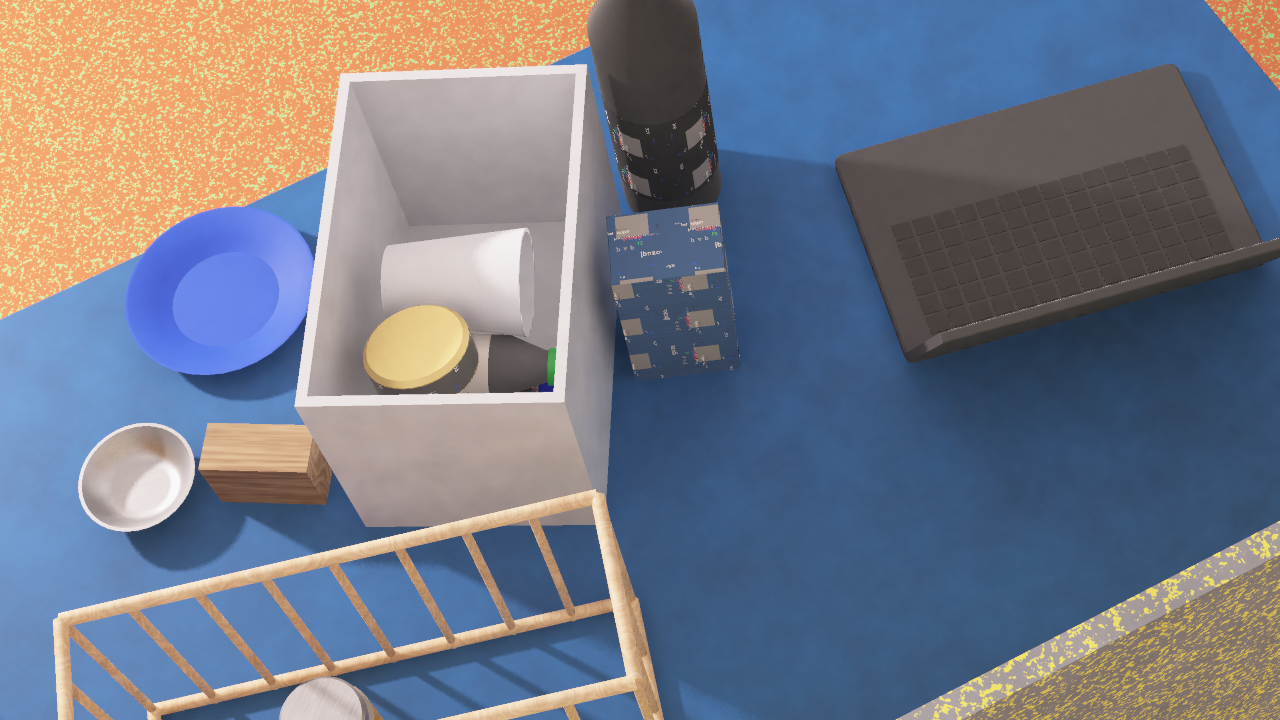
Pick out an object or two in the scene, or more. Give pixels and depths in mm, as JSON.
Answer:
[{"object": "bowl", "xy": [136, 477], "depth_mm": 1692}, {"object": "can", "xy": [421, 353], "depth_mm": 1516}]

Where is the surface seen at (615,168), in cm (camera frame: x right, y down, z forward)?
(-2.2, -17.2, 179.0)

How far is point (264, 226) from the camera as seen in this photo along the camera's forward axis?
1.785 metres

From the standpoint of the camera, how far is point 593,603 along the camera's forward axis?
5.185 feet

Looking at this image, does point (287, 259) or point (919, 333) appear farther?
point (287, 259)

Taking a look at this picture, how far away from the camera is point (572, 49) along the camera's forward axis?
2.970 metres

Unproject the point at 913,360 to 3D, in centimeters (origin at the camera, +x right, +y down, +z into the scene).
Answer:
(22.5, 0.0, 163.6)

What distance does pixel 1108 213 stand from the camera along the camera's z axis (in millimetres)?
1692

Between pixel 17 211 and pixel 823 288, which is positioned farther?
pixel 17 211

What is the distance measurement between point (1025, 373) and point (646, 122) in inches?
14.76

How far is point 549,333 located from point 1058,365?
0.430 m

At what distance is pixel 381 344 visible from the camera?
5.026ft

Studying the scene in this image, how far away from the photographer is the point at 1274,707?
1.674 metres

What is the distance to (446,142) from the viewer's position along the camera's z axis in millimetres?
1664

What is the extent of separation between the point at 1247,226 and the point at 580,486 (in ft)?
1.988

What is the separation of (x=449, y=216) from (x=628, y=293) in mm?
275

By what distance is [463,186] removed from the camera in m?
1.722

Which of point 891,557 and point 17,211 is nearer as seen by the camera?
point 891,557
